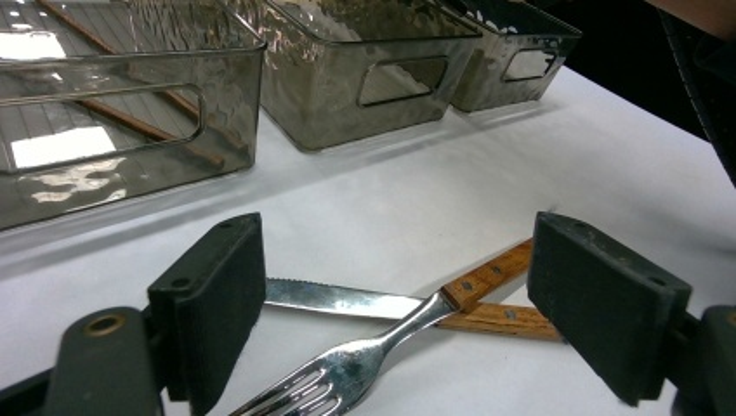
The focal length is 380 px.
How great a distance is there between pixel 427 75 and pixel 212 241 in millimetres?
264

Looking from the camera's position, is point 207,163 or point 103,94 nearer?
point 103,94

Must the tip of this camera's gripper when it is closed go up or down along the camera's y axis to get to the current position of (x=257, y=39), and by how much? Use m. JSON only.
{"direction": "up", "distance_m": 0.091}

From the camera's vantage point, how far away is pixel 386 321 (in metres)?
0.178

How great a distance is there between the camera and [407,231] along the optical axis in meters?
0.225

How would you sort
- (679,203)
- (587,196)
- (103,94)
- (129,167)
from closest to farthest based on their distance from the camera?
1. (103,94)
2. (129,167)
3. (587,196)
4. (679,203)

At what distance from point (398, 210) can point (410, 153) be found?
6.7 cm

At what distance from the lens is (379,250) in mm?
209

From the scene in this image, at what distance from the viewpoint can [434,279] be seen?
203 millimetres

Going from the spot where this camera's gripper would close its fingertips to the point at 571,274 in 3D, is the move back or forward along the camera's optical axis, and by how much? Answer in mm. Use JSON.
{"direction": "back", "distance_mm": 30}

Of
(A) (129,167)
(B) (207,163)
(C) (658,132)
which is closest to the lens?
(A) (129,167)

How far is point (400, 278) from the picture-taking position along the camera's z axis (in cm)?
19.9

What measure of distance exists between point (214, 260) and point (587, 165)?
1.189 ft

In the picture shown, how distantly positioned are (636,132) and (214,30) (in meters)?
0.461

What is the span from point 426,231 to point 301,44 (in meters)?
0.131

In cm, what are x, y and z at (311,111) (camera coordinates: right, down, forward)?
(-3.5, -6.0, 23.3)

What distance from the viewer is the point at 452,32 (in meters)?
0.317

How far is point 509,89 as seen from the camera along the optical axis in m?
0.370

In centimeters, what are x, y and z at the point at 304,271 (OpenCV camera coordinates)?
(-3.1, 3.1, 18.7)

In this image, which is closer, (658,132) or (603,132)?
(603,132)

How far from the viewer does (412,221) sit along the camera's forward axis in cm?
23.3

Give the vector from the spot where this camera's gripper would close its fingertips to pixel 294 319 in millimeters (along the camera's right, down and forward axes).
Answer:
(-42, 42, 54)

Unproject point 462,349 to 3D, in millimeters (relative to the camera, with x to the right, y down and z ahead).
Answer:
(45, 67, 177)

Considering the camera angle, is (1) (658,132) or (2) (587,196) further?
(1) (658,132)

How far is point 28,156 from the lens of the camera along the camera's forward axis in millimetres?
192

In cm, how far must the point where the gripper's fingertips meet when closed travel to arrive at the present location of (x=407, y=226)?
11.6

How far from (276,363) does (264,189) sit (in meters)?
0.104
